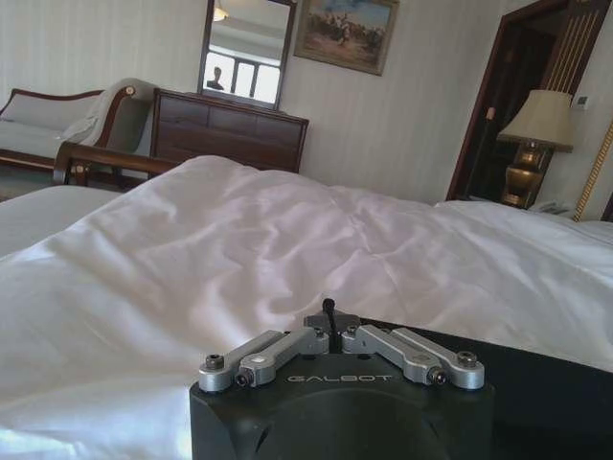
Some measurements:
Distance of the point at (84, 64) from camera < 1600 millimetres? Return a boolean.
False
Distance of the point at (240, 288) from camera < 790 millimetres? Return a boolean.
True
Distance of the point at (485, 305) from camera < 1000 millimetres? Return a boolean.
True
